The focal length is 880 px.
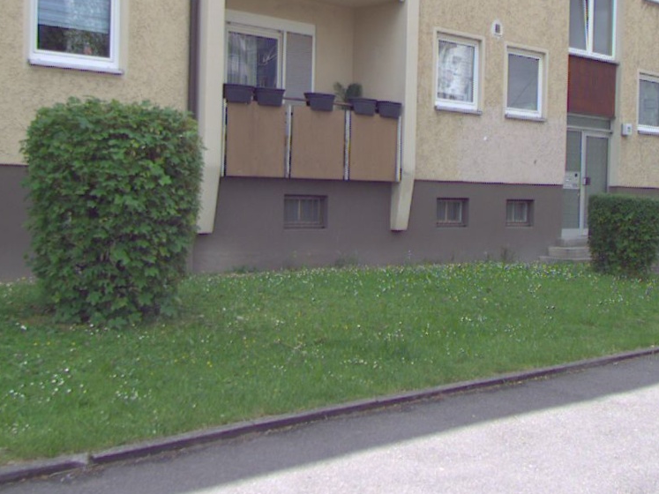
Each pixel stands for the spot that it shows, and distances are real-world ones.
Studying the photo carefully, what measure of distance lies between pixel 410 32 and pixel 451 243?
11.6 feet

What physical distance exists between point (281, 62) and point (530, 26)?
5.20m

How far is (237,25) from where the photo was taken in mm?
13039

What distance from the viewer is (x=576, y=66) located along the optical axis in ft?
56.9

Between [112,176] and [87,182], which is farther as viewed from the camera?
[87,182]

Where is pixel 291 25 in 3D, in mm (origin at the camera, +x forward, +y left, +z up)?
(13660, 601, 3368)

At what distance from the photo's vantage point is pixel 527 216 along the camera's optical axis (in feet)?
54.4

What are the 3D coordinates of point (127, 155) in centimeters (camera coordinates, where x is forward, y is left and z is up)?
(706, 165, 72)

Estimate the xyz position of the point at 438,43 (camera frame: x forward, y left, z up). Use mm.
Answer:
(14529, -1812, 3264)

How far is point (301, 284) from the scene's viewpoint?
9.91 metres

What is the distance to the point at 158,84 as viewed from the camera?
11047mm

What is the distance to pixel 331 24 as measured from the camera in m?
14.2

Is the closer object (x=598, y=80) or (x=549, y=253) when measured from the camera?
(x=549, y=253)

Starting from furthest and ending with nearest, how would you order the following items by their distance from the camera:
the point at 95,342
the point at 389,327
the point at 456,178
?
the point at 456,178 → the point at 389,327 → the point at 95,342

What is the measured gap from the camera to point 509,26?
15688 millimetres

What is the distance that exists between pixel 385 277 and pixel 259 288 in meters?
2.09

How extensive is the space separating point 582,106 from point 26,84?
37.2 feet

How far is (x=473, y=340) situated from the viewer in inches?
305

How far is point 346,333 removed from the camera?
7538mm

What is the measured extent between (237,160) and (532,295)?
4.17 m

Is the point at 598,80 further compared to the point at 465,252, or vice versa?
the point at 598,80

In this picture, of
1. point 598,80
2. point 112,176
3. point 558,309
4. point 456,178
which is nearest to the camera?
point 112,176

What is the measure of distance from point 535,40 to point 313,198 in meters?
5.95
